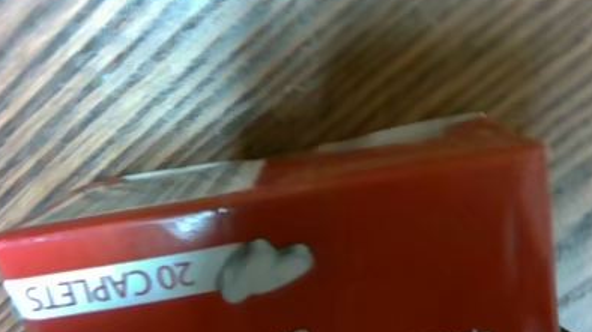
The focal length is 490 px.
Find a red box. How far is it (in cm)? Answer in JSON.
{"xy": [287, 298], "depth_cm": 5.9}
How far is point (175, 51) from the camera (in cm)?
8.3
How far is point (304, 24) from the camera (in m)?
0.081
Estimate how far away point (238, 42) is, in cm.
8.2
